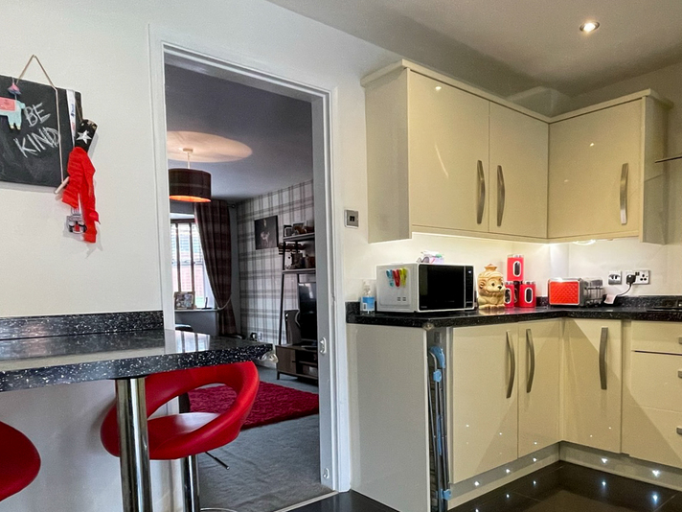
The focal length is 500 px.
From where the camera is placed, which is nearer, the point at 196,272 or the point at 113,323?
the point at 113,323

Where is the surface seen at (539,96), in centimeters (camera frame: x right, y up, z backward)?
(141, 109, -347)

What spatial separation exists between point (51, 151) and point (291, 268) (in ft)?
14.5

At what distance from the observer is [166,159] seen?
2.25 m

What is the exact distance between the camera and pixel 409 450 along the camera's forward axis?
2201mm

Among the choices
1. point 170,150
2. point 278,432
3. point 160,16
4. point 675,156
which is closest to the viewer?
point 160,16

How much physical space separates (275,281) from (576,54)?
500 cm

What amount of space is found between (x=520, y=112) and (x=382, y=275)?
1.42 meters

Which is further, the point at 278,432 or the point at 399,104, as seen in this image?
the point at 278,432

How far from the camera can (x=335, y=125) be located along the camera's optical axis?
2.70 metres

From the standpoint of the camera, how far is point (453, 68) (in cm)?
317

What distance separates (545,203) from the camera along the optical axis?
10.6ft

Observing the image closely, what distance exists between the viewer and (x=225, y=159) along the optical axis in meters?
5.57

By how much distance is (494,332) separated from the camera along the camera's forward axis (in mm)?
2388

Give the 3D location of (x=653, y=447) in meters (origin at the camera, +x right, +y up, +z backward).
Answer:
(1.64, -1.00, -2.28)

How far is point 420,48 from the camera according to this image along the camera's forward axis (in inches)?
116

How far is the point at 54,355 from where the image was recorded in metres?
1.34

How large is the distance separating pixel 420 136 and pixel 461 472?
1.68 m

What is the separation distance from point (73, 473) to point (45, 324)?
560 millimetres

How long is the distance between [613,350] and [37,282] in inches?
104

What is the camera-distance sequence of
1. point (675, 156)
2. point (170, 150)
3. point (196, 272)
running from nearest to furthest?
point (675, 156)
point (170, 150)
point (196, 272)

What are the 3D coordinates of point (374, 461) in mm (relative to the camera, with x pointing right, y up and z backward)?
(179, -1062, -2430)

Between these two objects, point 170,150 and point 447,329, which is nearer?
point 447,329
